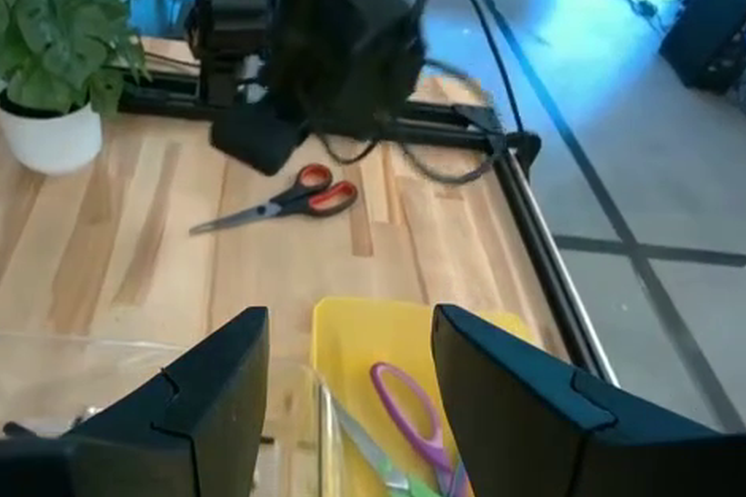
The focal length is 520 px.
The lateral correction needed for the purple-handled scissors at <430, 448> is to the right.
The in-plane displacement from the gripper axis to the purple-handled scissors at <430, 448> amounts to 8.2 centimeters right and 24.0 centimeters down.
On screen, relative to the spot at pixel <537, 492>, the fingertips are higher.
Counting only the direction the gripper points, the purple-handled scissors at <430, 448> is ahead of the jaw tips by 23.3 centimeters.
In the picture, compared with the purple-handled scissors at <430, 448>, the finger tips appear higher.
